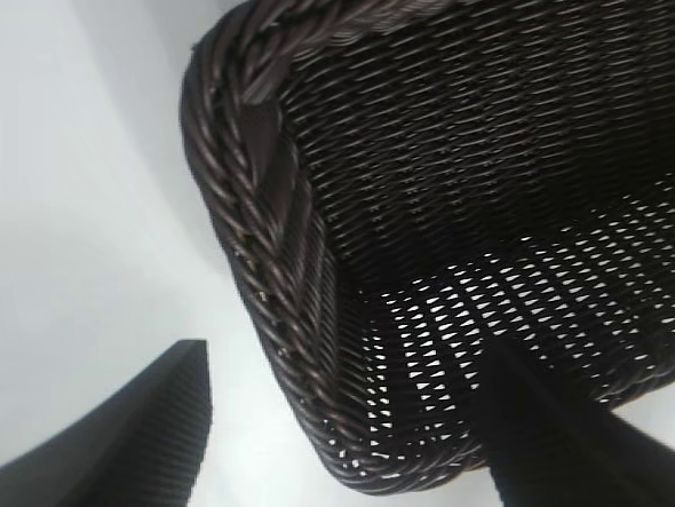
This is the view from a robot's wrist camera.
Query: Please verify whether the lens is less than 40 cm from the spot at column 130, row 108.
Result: Yep.
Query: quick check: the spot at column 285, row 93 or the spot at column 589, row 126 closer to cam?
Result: The spot at column 285, row 93.
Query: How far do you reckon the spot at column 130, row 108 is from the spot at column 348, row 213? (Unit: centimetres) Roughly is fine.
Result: 11 cm.
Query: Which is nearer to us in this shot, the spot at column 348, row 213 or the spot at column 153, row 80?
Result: The spot at column 153, row 80.
